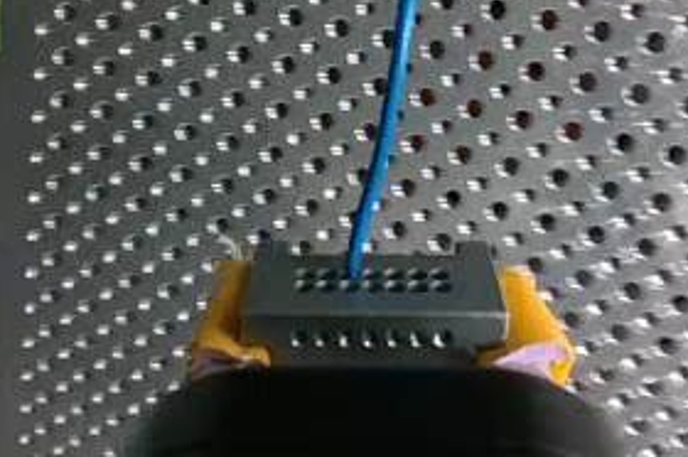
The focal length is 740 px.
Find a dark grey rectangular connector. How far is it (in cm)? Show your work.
Pixel: (406, 315)
Opposite edges: (244, 304), (504, 304)
Span in the image = 504 - 244 = 260 px
True span ≈ 4.0 cm
Distance from the camera = focal length · true span / span in the image = 740 · 4.0 / 260 = 11.4 cm
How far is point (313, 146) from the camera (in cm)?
32.0
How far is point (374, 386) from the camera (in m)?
0.082
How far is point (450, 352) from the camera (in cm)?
11.5
